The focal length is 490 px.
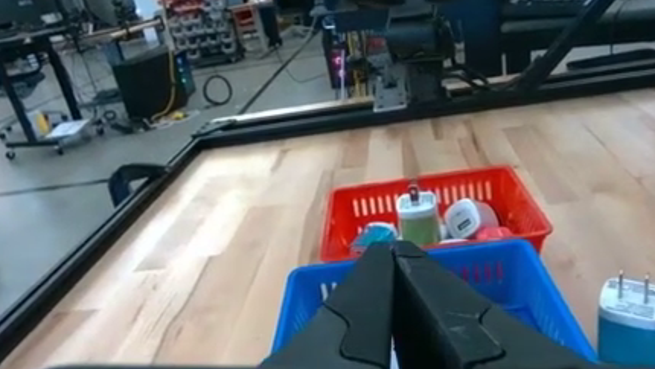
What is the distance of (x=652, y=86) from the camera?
0.673 metres

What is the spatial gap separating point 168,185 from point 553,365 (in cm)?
66.3

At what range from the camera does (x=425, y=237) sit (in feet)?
1.194

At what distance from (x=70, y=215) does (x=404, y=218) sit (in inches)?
119.74

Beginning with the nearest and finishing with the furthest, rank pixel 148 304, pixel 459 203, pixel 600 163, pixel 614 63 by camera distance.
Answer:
1. pixel 459 203
2. pixel 148 304
3. pixel 600 163
4. pixel 614 63

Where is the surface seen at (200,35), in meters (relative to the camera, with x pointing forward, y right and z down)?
(4.935, -1.265, -1.484)

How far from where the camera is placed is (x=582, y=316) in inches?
12.40

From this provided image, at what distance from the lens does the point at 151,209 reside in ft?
2.007

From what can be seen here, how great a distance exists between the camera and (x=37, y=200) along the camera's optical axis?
3.271m

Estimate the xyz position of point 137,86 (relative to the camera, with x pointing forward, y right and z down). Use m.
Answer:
(4.339, -1.651, -0.859)

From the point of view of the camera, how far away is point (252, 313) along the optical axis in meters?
0.387

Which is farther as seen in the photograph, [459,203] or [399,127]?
[399,127]

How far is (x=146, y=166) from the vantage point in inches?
26.29

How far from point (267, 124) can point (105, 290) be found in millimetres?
411

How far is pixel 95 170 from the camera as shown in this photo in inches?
142.55

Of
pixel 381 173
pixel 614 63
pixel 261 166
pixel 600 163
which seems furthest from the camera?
pixel 614 63

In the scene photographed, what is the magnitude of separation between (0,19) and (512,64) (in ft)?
12.509

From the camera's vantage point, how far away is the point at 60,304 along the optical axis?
1.480ft

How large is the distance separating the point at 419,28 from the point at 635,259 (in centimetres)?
42.8

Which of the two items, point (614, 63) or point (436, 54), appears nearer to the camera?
point (436, 54)

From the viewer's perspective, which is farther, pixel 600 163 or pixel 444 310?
pixel 600 163

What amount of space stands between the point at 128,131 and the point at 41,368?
432.8 cm

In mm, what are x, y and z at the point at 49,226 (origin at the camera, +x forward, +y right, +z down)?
(2878, -1592, 240)
